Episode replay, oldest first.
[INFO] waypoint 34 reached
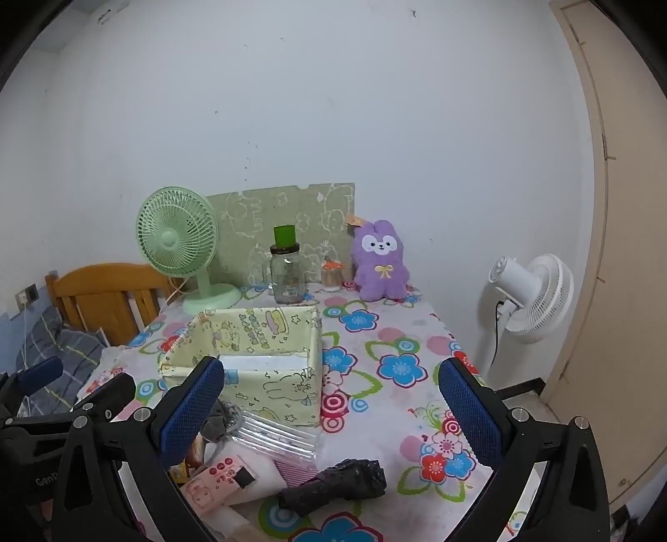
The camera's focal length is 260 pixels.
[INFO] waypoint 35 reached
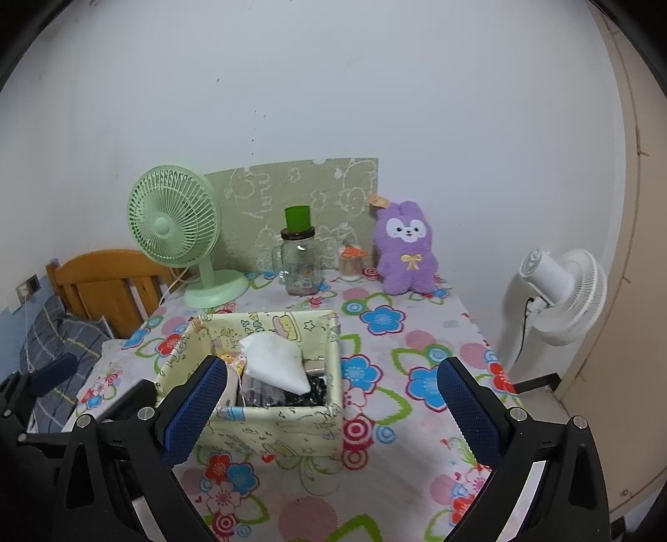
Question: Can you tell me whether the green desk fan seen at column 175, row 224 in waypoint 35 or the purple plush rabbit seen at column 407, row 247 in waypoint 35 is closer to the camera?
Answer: It looks like the green desk fan is nearer.

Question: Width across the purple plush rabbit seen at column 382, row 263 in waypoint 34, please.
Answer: I'd put it at 12.1 cm.

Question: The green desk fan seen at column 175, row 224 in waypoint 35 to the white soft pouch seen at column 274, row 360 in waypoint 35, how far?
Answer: My estimate is 32.6 cm.

